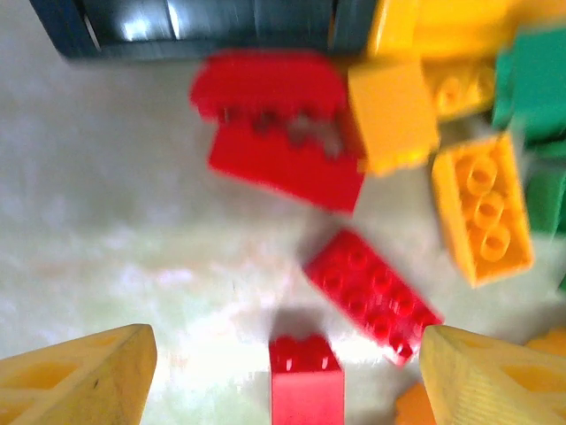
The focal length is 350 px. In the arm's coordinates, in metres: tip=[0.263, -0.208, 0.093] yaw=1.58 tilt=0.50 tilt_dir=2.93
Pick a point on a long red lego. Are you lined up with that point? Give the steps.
Long red lego: pixel (348, 272)
Where the gripper would land: (268, 267)
Error right in the picture ≈ 0.035 m
Error up in the picture ≈ 0.002 m
Picture right, in the arm's axes = (cos(yaw), sin(yaw)) = (cos(1.58), sin(1.58)) = (-0.009, 1.000)
Picture up, in the arm's axes = (-sin(yaw), cos(yaw)) = (-1.000, -0.009)
Move = error right × picture right + error up × picture up = 0.035 × (-0.009, 1.000) + 0.002 × (-1.000, -0.009) = (-0.002, 0.035) m
Goal = tip + move = (0.263, -0.208) + (-0.002, 0.035) = (0.261, -0.173) m
Length of the move = √((-0.002)² + 0.035²) = 0.035 m
Lined up (within 0.02 m)? 0.035 ≥ 0.02, so no
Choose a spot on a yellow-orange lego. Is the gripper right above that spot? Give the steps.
Yellow-orange lego: pixel (390, 123)
Where the gripper would land: (268, 267)
Error right in the picture ≈ 0.048 m
Error up in the picture ≈ 0.067 m
Picture right, in the arm's axes = (cos(yaw), sin(yaw)) = (cos(1.58), sin(1.58)) = (-0.009, 1.000)
Picture up, in the arm's axes = (-sin(yaw), cos(yaw)) = (-1.000, -0.009)
Move = error right × picture right + error up × picture up = 0.048 × (-0.009, 1.000) + 0.067 × (-1.000, -0.009) = (-0.067, 0.047) m
Goal = tip + move = (0.263, -0.208) + (-0.067, 0.047) = (0.196, -0.161) m
Length of the move = √((-0.067)² + 0.047²) = 0.082 m
Lined up (within 0.02 m)? 0.082 ≥ 0.02, so no
